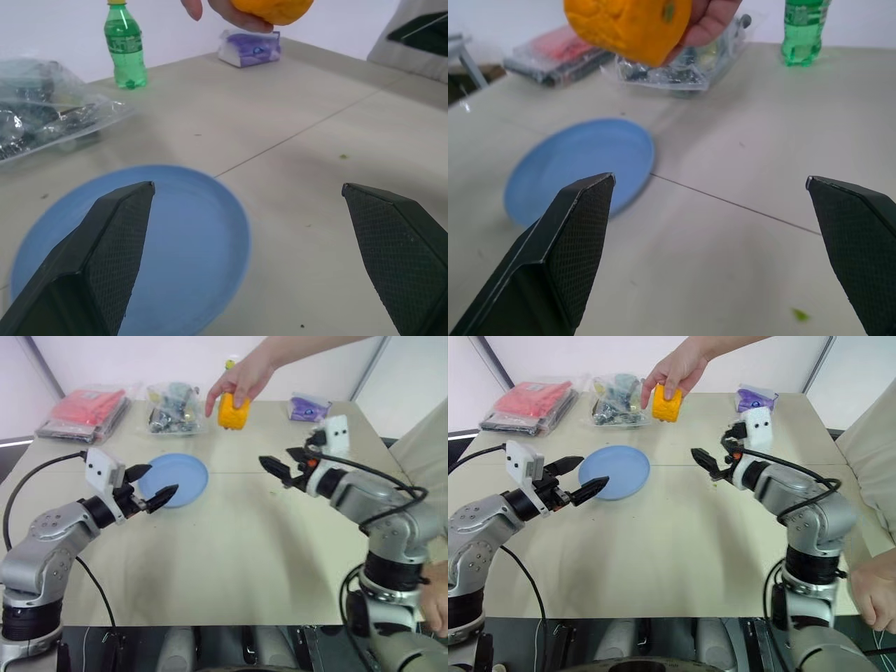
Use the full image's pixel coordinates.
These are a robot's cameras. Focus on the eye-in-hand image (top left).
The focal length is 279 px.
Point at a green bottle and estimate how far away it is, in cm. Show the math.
Position in the image: (124, 49)
Edges: (108, 47), (141, 39)
Size in the image = √((141 - 108)² + (47 - 39)²) = 34 px
True size ≈ 6.2 cm
Depth = focal length · true size / size in the image = 279 · 6.2 / 34 = 50.9 cm
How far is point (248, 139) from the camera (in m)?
0.411
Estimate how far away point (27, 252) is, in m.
0.236
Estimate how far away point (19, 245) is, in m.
0.256
